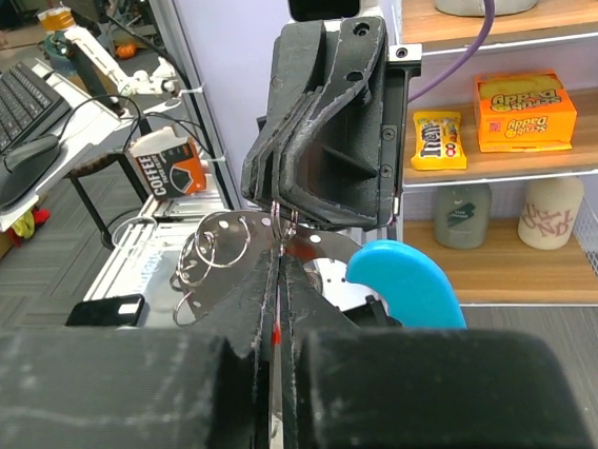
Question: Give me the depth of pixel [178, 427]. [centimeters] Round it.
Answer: 4 cm

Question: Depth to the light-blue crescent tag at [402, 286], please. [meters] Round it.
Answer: 0.15 m

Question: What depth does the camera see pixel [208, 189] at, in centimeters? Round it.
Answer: 102 cm

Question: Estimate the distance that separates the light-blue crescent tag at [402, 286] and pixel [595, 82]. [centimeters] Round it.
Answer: 64 cm

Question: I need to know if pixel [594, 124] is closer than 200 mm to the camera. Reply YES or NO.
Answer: NO

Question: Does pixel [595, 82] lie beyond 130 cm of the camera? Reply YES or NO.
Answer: NO

